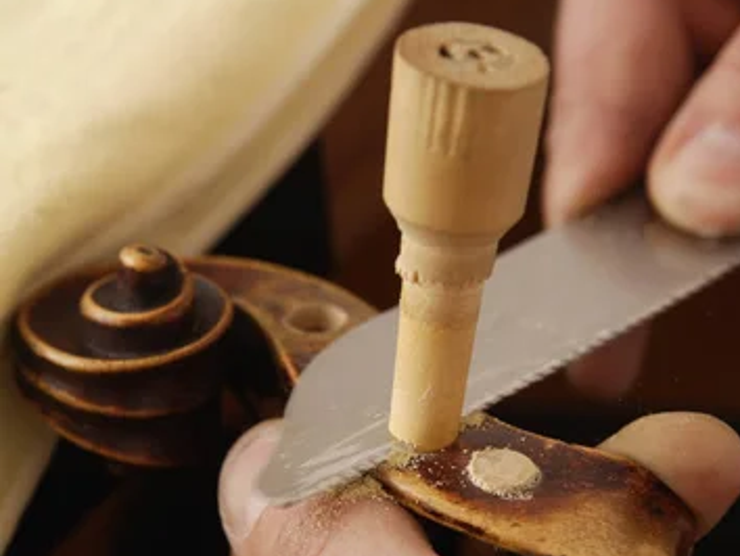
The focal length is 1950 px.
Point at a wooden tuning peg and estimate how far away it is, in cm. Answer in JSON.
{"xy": [454, 203], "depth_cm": 27.6}
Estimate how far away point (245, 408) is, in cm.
36.5
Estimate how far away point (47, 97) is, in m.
0.371
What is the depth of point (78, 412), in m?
0.340
